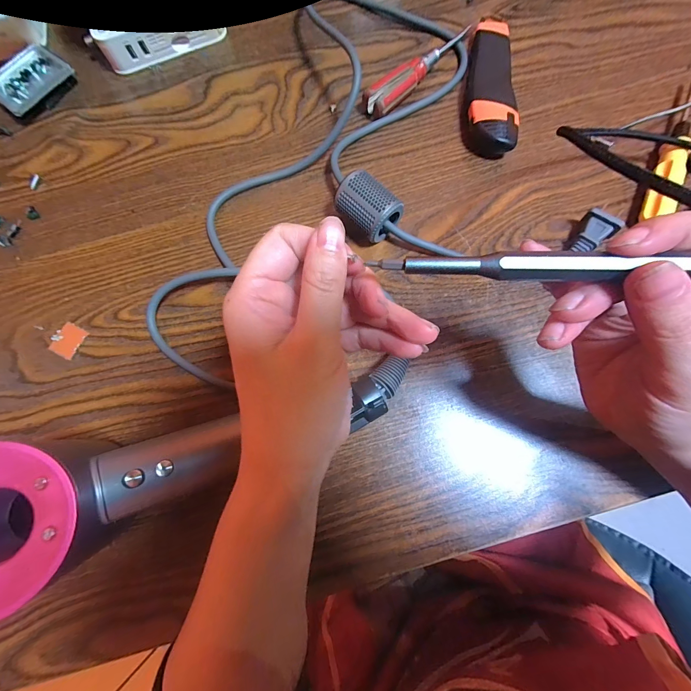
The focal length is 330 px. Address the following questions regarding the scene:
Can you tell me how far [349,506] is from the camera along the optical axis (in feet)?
0.797

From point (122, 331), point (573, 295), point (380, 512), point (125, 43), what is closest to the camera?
point (573, 295)

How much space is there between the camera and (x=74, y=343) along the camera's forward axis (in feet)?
0.893

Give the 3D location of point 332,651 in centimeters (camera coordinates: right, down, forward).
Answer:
(-1.5, 34.3, 37.2)

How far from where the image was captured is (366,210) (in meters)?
0.253

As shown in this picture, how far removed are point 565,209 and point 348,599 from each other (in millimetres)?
455

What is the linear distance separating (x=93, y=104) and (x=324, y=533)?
442mm

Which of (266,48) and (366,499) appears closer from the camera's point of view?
(366,499)

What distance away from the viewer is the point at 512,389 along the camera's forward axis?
0.842 feet

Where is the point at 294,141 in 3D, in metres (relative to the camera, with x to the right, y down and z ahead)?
(-0.048, -0.188, 0.307)

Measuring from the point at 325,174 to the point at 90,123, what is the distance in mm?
232

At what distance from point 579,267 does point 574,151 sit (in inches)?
10.01

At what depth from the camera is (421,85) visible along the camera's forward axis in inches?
12.49

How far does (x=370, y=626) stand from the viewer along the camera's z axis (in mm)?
356

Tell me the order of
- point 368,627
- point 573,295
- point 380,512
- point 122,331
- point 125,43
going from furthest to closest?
point 368,627 > point 125,43 > point 122,331 > point 380,512 > point 573,295

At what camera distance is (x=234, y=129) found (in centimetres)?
31.1

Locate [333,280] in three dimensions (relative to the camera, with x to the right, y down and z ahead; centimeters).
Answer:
(-0.5, -2.5, 12.9)

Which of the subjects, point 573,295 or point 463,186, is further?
point 463,186

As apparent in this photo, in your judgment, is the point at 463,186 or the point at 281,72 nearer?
the point at 463,186

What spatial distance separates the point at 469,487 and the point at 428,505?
0.108 feet

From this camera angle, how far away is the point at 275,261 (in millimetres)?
139

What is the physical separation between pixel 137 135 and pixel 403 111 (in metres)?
0.250

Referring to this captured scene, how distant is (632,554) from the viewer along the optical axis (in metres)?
0.506
